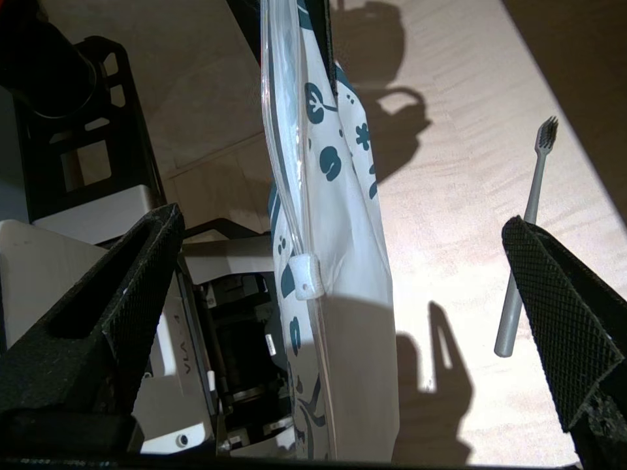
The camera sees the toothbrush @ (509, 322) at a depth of 0.289 meters.
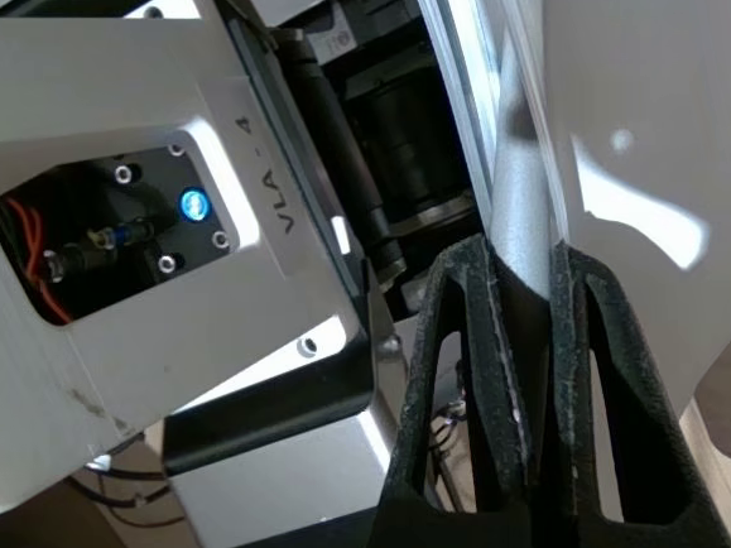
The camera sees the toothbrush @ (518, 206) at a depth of 0.124 meters.
